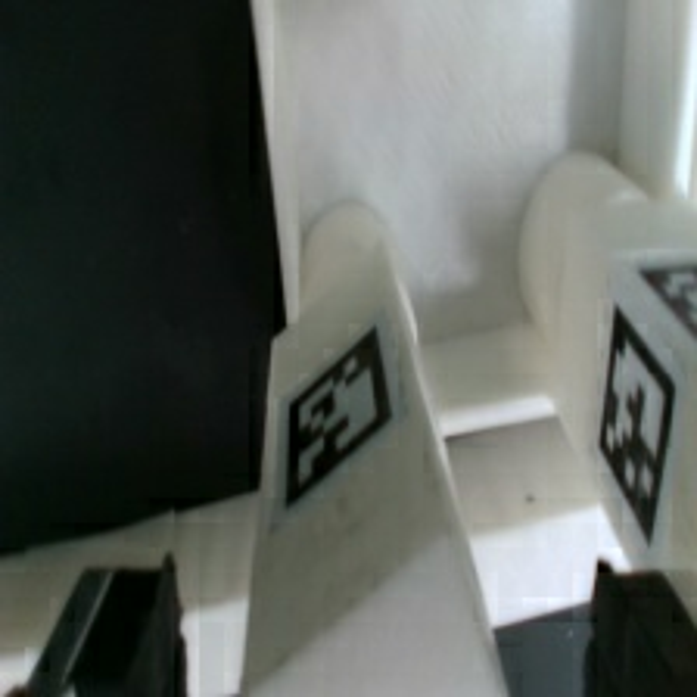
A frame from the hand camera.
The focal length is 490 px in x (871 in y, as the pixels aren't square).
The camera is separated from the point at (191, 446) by 16.3cm.
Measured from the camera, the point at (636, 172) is 14.2cm away.
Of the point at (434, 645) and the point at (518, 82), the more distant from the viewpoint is the point at (518, 82).
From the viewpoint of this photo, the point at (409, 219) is 14.9cm away.
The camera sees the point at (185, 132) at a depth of 13.8cm.
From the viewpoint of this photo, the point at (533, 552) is 14.9cm away.
